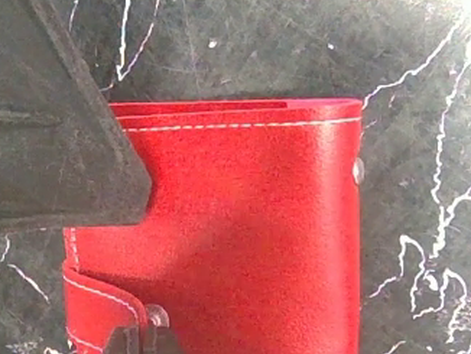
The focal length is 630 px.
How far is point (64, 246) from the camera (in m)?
0.187
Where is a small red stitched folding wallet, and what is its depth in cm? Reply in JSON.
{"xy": [239, 256], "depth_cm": 15.0}
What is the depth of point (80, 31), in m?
0.166
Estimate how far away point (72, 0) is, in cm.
16.4
